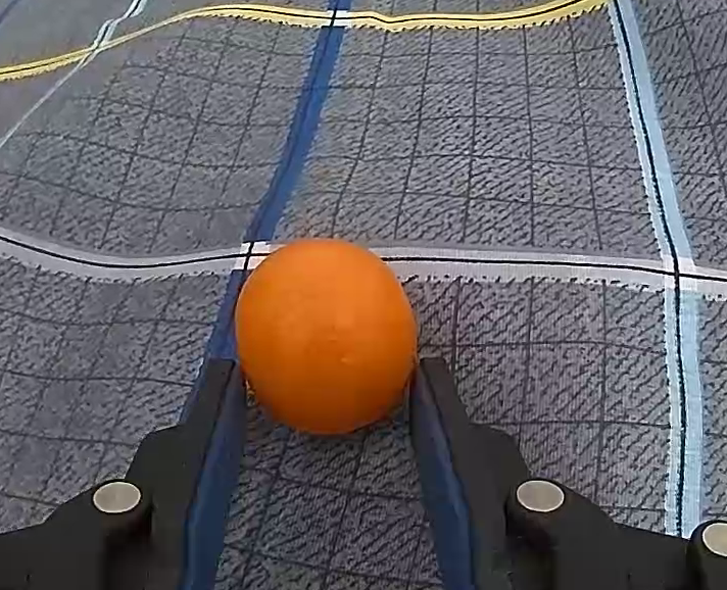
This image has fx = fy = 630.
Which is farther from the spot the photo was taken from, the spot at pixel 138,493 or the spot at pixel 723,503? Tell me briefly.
It would be the spot at pixel 723,503.

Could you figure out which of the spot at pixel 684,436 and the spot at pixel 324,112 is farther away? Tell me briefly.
The spot at pixel 324,112, I'd say.

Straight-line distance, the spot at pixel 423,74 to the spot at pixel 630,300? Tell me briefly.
Looks like 10 centimetres.

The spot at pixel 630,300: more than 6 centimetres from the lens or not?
Yes

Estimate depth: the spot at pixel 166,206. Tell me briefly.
That's 17 centimetres.

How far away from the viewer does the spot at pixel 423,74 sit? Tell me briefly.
About 19 centimetres from the camera.

